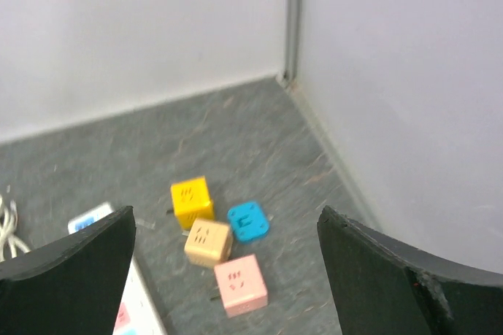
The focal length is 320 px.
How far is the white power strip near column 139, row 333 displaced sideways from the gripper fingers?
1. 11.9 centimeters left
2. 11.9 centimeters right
1
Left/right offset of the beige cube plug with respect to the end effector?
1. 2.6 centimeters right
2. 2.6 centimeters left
2
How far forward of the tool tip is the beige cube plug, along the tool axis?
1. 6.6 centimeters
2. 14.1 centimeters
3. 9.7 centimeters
2
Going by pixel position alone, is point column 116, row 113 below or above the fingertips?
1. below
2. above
2
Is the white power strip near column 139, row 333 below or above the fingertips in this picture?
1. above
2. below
2
